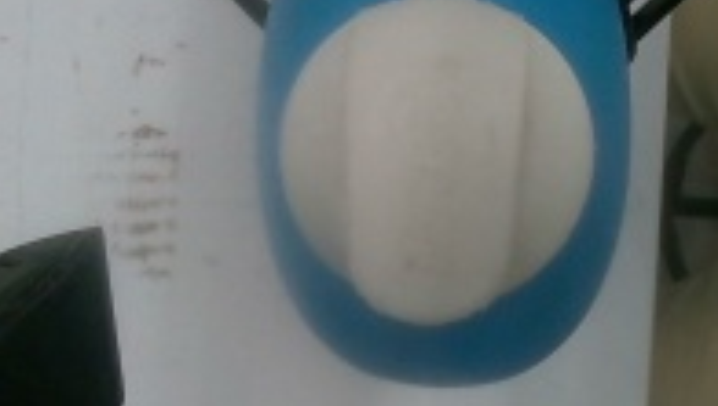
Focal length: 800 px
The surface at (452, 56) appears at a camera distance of 0.092 m.
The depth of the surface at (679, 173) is 0.847 m.
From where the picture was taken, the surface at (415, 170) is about 0.093 m away.
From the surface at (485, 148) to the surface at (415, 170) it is 0.009 m.
